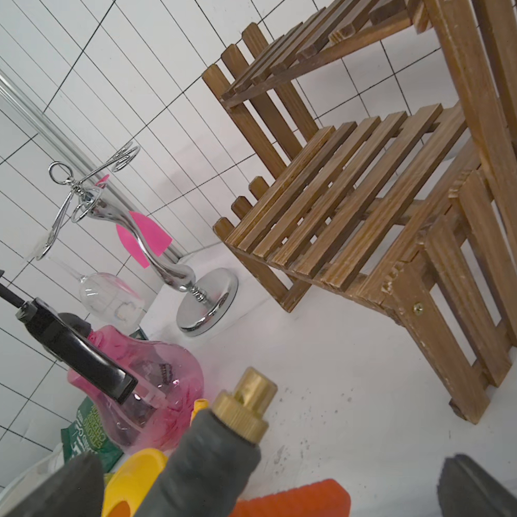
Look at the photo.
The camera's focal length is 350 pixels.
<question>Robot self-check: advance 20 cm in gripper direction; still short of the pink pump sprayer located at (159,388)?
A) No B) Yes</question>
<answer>B</answer>
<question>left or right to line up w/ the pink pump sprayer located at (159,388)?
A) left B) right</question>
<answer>A</answer>
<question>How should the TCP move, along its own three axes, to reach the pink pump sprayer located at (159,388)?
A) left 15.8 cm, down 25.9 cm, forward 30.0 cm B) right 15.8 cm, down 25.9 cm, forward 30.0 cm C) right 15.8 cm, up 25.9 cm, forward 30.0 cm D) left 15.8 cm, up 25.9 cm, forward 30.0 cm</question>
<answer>A</answer>
